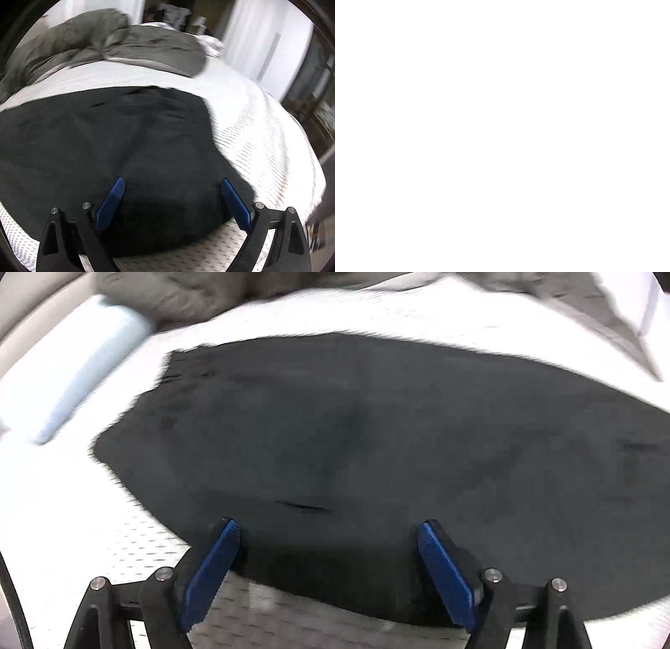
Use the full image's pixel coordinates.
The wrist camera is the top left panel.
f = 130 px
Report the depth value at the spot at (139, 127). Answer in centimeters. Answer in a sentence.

The spot at (139, 127) sits 18.5cm from the camera.

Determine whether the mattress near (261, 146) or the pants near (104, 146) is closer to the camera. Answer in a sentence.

Depth-wise, of the mattress near (261, 146) and the pants near (104, 146), the nearer is the pants.

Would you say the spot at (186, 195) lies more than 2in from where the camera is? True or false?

true

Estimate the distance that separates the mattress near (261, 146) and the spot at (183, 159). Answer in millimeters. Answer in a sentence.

The spot at (183, 159) lies at a distance from the mattress near (261, 146) of about 198mm.

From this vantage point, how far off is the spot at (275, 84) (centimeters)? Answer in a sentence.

Looking through the camera, the spot at (275, 84) is about 144.9cm away.

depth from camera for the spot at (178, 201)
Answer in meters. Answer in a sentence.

The camera is separated from the spot at (178, 201) by 0.123m.

